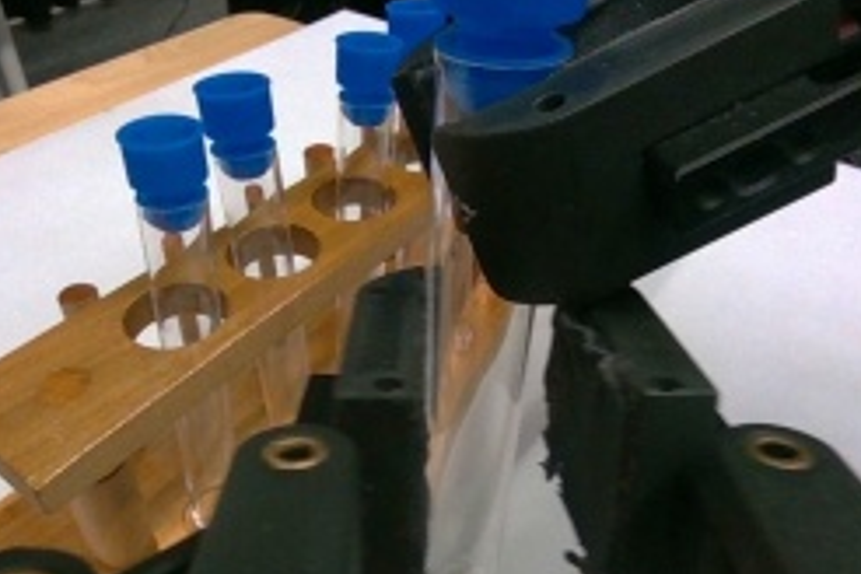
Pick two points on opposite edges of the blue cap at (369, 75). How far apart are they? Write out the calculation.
True size ~ 2.1 cm
Edges: (369, 33), (369, 124)
Size in the image = 124 - 33 = 91 px
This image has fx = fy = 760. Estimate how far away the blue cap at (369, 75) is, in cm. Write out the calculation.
Depth = focal length * true size / size in the image = 760 * 2.1 / 91 = 17.5 cm
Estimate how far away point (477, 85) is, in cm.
6.9
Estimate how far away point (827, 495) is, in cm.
6.5
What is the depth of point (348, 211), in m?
0.20
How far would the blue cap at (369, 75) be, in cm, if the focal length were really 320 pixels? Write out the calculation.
Depth = focal length * true size / size in the image = 320 * 2.1 / 91 = 7.4 cm
